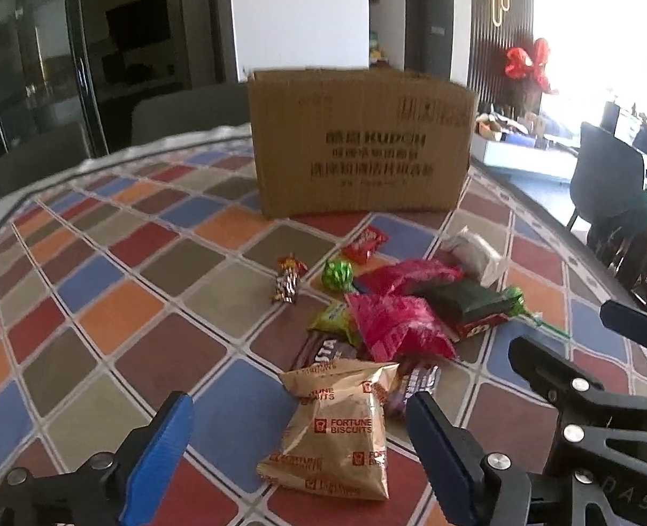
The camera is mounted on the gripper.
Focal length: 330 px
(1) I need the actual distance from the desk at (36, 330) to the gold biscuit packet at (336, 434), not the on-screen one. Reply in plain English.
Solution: The distance is about 28.8 cm.
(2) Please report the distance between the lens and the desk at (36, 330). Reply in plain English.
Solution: Around 21.6 cm.
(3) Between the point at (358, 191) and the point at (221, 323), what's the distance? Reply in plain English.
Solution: approx 19.6 cm
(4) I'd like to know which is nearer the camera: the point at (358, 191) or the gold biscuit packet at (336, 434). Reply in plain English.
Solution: It looks like the gold biscuit packet at (336, 434) is nearer.
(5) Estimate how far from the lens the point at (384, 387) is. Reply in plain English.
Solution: About 16.0 cm.
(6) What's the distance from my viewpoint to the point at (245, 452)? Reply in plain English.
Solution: Approximately 15.4 cm.
